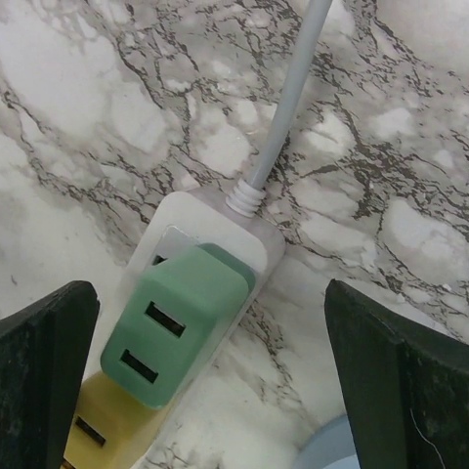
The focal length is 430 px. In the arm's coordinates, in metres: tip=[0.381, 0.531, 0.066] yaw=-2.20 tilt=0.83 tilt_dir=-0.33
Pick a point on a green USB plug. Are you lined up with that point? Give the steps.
Green USB plug: at (193, 288)
Going straight down, the gripper lands at: (208, 290)
Error right in the picture ≈ 0.007 m (measured in the arm's xy plane; from this camera angle, the point appears left of the landing spot)
Error up in the picture ≈ 0.008 m
Picture right, in the arm's axes = (cos(yaw), sin(yaw)) = (cos(-2.20), sin(-2.20)) = (-0.589, -0.808)
Picture up, in the arm's axes = (-sin(yaw), cos(yaw)) = (0.808, -0.589)
Move = error right * picture right + error up * picture up = 0.007 * (-0.589, -0.808) + 0.008 * (0.808, -0.589) = (0.002, -0.010) m
Target = tip + move = (0.381, 0.531) + (0.002, -0.010) = (0.383, 0.521) m
Length of the move = sqrt(0.002^2 + (-0.010)^2) = 0.010 m
Lined up (within 0.02 m)? 0.010 < 0.02, so yes
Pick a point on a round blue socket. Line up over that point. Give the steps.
Round blue socket: at (334, 434)
Going straight down, the gripper lands at: (208, 290)
Error right in the picture ≈ 0.041 m
Error up in the picture ≈ -0.069 m
Picture right, in the arm's axes = (cos(yaw), sin(yaw)) = (cos(-2.20), sin(-2.20)) = (-0.589, -0.808)
Picture up, in the arm's axes = (-sin(yaw), cos(yaw)) = (0.808, -0.589)
Move = error right * picture right + error up * picture up = 0.041 * (-0.589, -0.808) + (-0.069) * (0.808, -0.589) = (-0.080, 0.008) m
Target = tip + move = (0.381, 0.531) + (-0.080, 0.008) = (0.301, 0.539) m
Length of the move = sqrt((-0.080)^2 + 0.008^2) = 0.080 m
Lined up already (within 0.02 m)? 0.080 >= 0.02, so no
